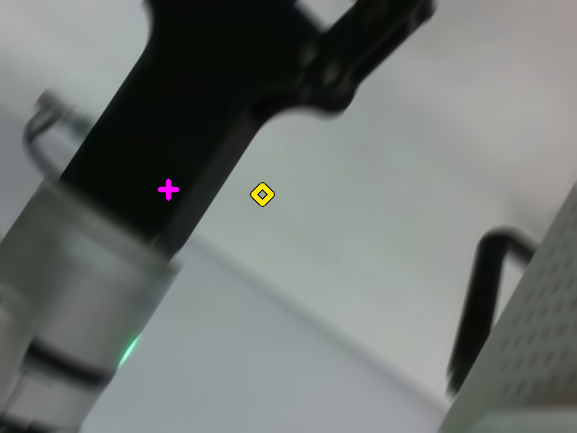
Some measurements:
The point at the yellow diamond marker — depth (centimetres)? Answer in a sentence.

The camera is 69.2 cm from the point at the yellow diamond marker.

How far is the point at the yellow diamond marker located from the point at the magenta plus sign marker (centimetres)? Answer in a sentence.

I'd say 41.1 cm.

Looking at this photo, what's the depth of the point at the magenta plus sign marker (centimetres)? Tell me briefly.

Estimated at 28.2 cm.

